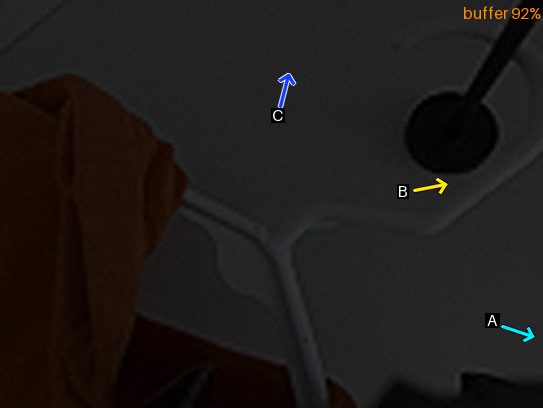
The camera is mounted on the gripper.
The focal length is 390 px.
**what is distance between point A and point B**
0.091m

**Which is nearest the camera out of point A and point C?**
point A

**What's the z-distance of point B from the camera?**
0.228m

